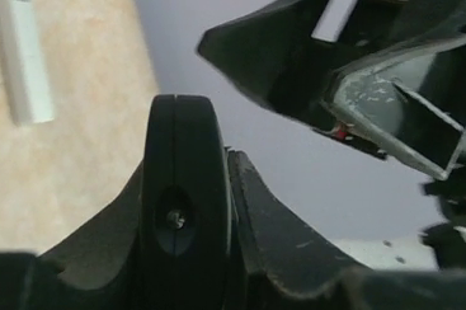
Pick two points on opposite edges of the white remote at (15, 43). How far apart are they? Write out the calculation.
Real size ≈ 3.7 cm
Edge pixels: (0, 47), (40, 39)
Apparent size = √((40 - 0)² + (47 - 39)²) = 41 px
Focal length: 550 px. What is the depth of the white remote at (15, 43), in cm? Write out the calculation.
Depth = focal length · real size / apparent size = 550 · 3.7 / 41 = 49.6 cm
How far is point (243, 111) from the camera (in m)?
0.89
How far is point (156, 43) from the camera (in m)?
0.89
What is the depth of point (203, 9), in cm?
86.0
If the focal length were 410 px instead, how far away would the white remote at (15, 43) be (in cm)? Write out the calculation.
Depth = focal length · real size / apparent size = 410 · 3.7 / 41 = 37.0 cm
